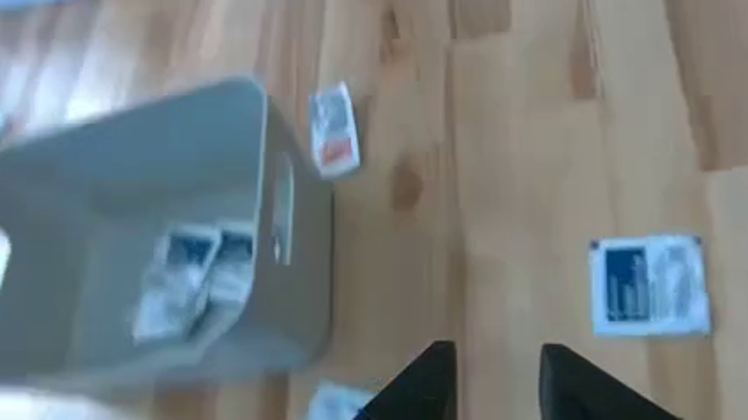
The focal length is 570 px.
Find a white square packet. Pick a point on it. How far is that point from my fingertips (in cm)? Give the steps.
Where the fingertips would meet: pixel (507, 376), depth ≈ 11.0 cm
White square packet: pixel (650, 285), depth ≈ 27.0 cm
Forward = object depth - fingertip depth = 27.0 - 11.0 = 16.0 cm
Right of the fingertips ≈ 8.2 cm
Down from the fingertips ≈ -1.5 cm
Total distance = √(forward² + right² + down²) = √(16.0² + 8.2² + (-1.5)²) = 18.0 cm
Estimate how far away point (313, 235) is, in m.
0.30
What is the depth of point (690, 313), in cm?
26.0
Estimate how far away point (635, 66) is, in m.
0.32
